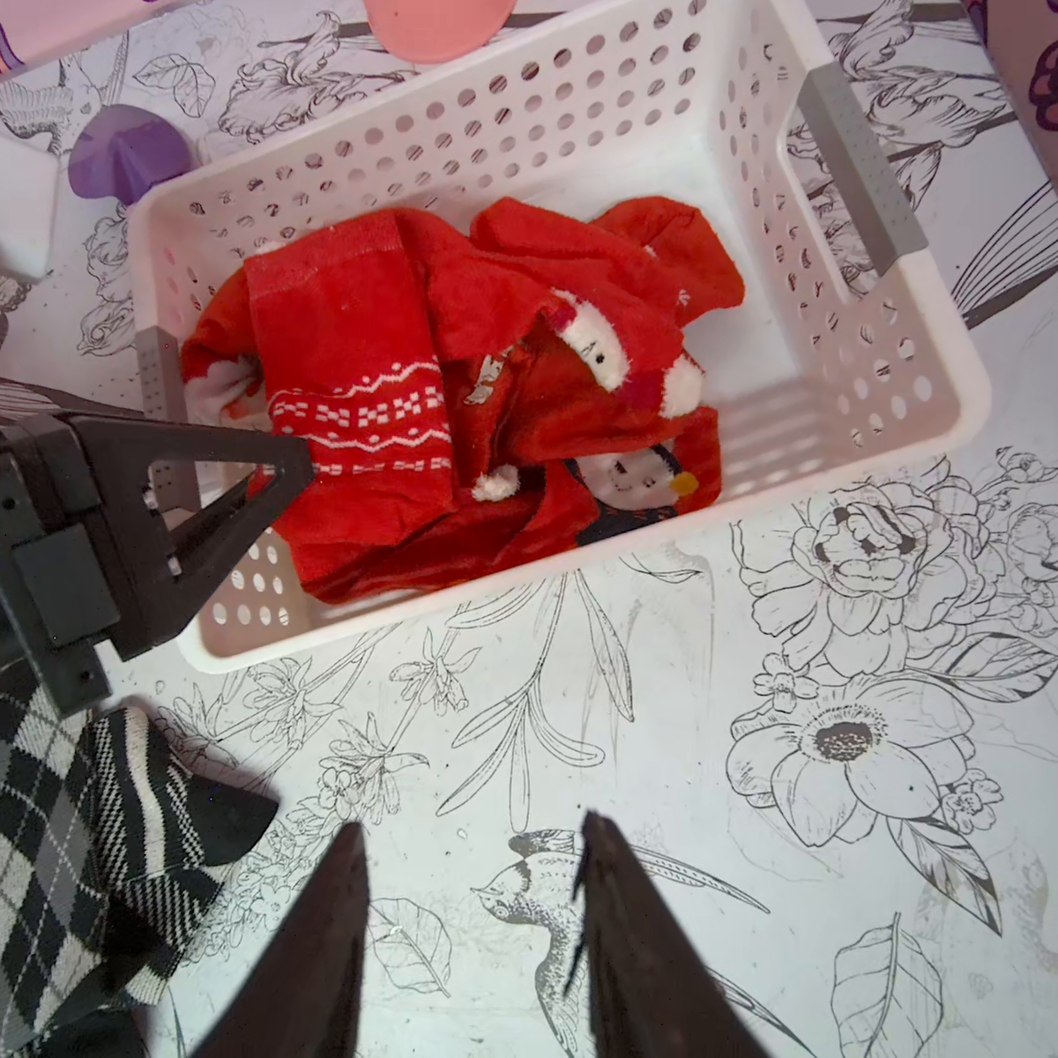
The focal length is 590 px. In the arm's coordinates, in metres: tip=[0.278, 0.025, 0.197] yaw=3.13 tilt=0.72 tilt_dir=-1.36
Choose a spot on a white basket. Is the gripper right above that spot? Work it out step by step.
White basket: at (644, 97)
Going straight down, the gripper lands at: (555, 737)
Gap right in the picture ≈ 0.054 m
Gap up in the picture ≈ 0.283 m
Picture right, in the arm's axes = (cos(yaw), sin(yaw)) = (cos(3.13), sin(3.13)) = (-1.000, 0.012)
Picture up, in the arm's axes = (-sin(yaw), cos(yaw)) = (-0.012, -1.000)
Move = gap right × picture right + gap up × picture up = 0.054 × (-1.000, 0.012) + 0.283 × (-0.012, -1.000) = (-0.057, -0.282) m
New position = tip + move = (0.278, 0.025) + (-0.057, -0.282) = (0.221, -0.257) m
Distance to move = √((-0.057)² + (-0.282)²) = 0.288 m
Lined up (within 0.02 m)? 0.288 ≥ 0.02, so no
